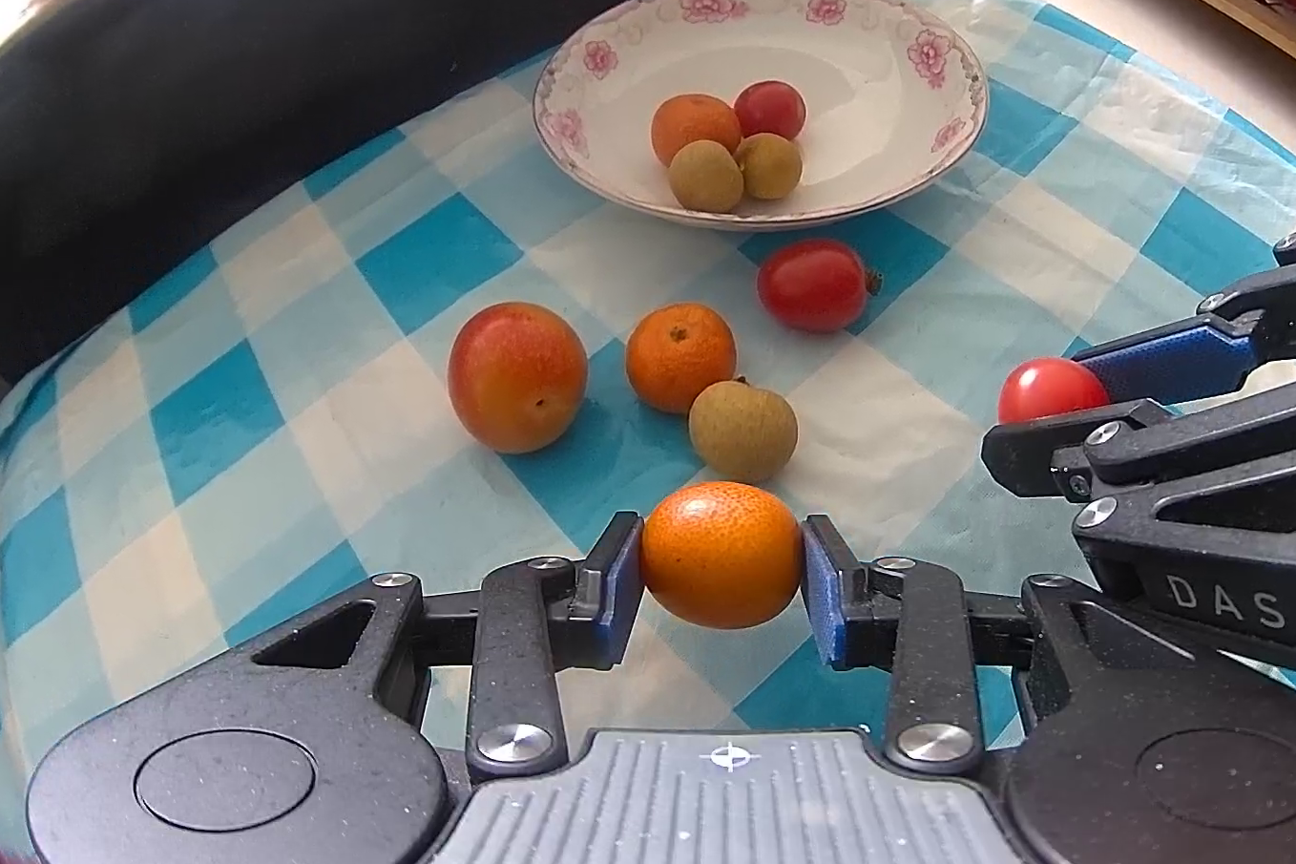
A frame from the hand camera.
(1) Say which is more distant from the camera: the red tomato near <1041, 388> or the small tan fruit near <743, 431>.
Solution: small tan fruit
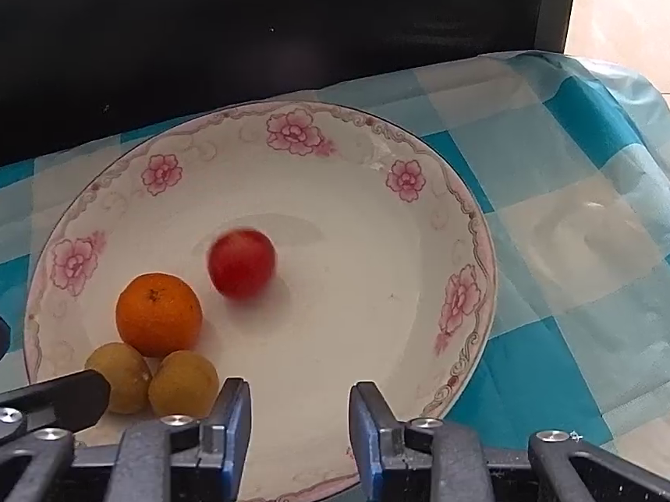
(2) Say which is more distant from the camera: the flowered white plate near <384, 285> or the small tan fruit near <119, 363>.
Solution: flowered white plate
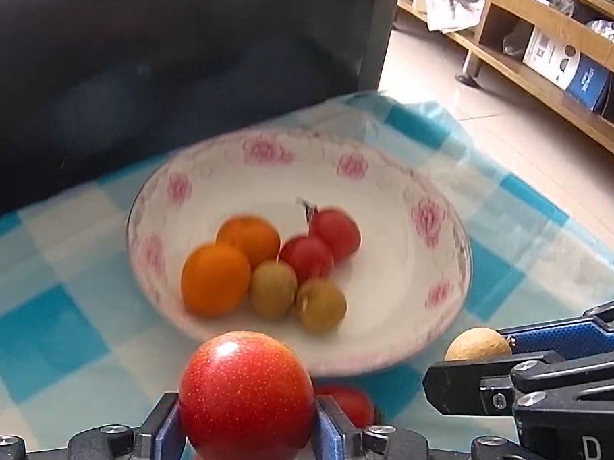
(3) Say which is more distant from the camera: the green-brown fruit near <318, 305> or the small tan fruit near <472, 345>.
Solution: green-brown fruit
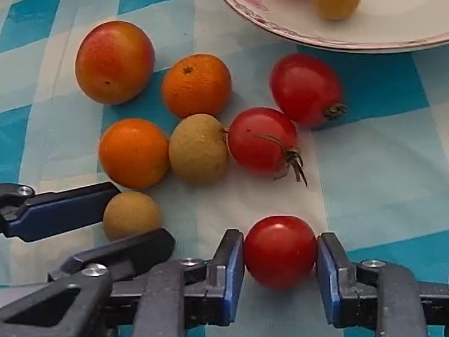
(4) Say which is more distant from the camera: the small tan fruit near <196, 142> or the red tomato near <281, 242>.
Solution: small tan fruit
